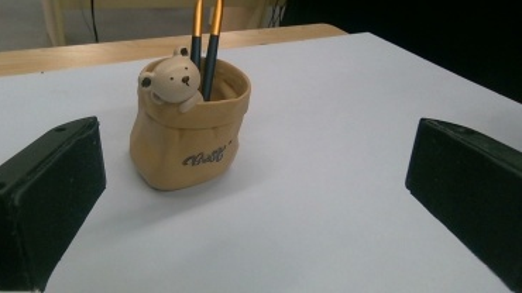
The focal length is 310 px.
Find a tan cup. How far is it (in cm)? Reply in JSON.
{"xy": [184, 144], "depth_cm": 19.9}
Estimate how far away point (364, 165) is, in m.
0.288
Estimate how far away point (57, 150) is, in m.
0.072
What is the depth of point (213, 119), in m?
0.196
